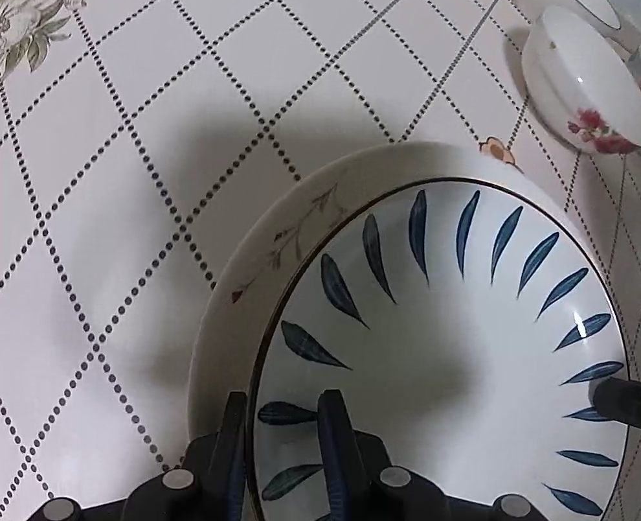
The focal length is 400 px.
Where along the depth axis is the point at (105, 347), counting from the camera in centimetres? 16.1 centimeters
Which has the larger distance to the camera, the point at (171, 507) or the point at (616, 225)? The point at (616, 225)
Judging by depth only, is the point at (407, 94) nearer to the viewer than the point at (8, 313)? No
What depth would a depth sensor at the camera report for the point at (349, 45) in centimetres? 24.0 centimeters
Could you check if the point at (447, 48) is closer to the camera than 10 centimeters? No
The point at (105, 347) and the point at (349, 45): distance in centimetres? 23.5 centimeters
